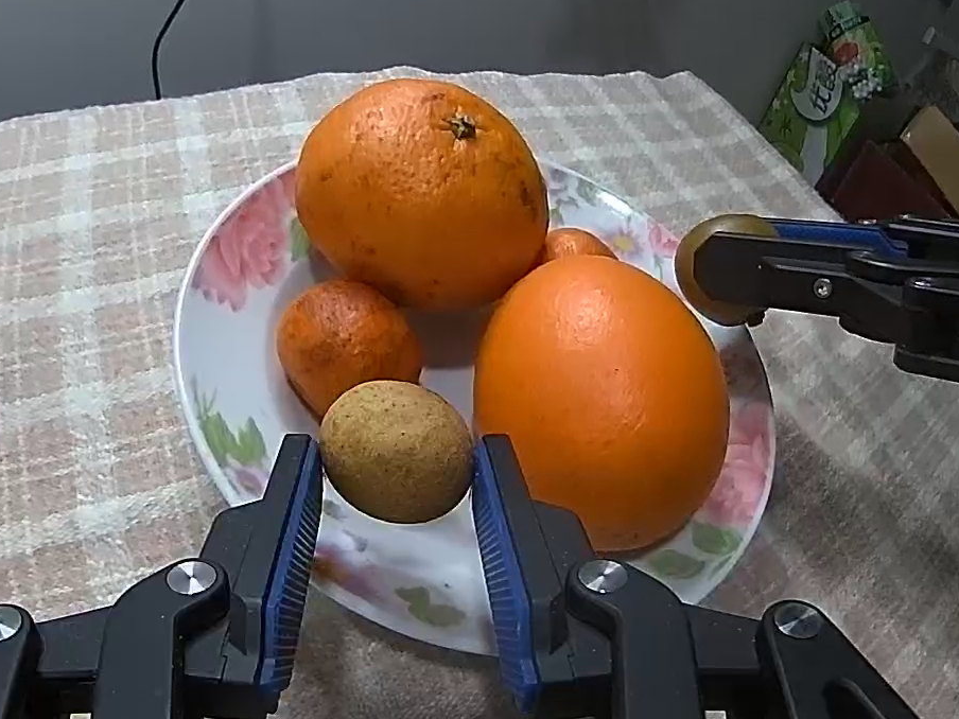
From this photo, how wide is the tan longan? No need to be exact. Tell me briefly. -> That'd be about 1in.
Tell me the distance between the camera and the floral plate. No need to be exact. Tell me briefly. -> About 7in from the camera.
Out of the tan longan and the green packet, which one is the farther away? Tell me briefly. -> It's the green packet.
